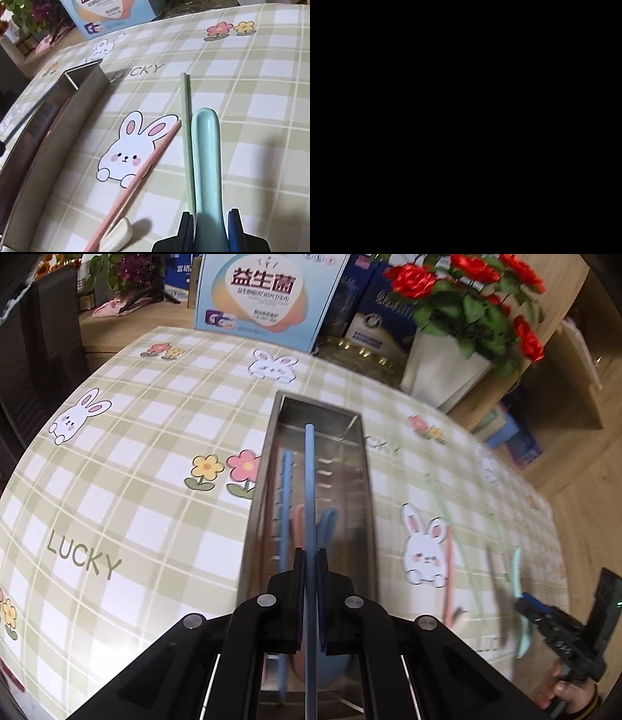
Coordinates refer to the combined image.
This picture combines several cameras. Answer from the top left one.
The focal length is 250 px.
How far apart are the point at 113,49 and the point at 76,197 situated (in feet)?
1.048

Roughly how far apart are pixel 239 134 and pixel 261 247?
0.138m

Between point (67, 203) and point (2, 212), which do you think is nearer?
point (67, 203)

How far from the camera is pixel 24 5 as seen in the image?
88.4 centimetres

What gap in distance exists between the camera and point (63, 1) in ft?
2.050

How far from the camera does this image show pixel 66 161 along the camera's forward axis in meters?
0.297

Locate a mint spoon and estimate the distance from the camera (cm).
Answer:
[207, 152], 13.6 cm

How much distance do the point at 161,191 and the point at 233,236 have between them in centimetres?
11.9

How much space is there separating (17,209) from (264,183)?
0.808ft

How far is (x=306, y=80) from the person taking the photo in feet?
0.700

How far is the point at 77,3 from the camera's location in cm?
61.6

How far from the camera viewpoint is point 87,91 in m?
0.335

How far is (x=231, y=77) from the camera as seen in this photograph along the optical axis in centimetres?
26.1

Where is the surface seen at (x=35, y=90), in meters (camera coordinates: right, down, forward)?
(-0.302, -0.096, 0.563)

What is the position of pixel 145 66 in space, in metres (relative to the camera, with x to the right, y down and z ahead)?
(-0.016, -0.089, 0.362)

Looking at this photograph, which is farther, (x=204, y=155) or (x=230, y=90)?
(x=230, y=90)

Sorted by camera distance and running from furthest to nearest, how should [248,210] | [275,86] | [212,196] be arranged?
[275,86]
[248,210]
[212,196]

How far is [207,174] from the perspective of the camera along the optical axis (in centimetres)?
13.0
